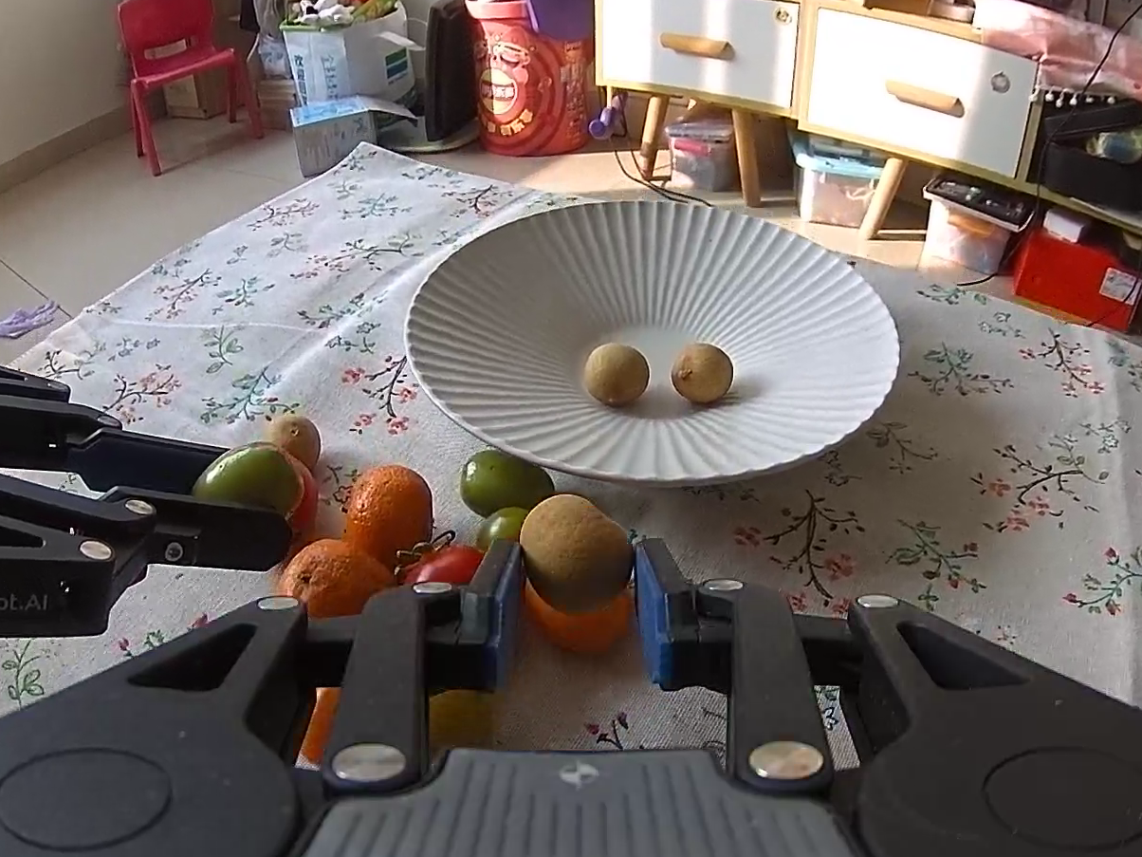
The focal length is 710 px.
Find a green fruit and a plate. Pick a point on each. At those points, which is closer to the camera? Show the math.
Green fruit: pixel (262, 476), depth ≈ 17.1 cm
Plate: pixel (505, 326), depth ≈ 31.3 cm
Compare the depths: 17.1 < 31.3
Closer to the camera: green fruit
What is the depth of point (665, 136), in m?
1.260
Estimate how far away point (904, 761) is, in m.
0.053
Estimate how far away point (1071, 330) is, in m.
0.333
